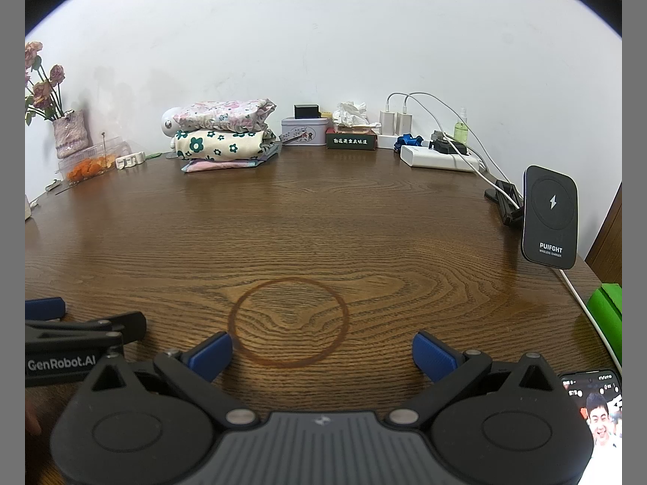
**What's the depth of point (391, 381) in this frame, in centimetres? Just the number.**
13.9

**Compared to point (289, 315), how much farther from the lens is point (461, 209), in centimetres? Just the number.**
13.8

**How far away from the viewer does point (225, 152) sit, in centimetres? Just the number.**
42.2

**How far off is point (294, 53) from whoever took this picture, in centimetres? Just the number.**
52.4

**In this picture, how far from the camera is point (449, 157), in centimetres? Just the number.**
44.7

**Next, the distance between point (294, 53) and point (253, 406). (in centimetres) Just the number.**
71.6

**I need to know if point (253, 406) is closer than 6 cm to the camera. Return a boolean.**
False

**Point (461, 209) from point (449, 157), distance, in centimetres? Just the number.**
19.3

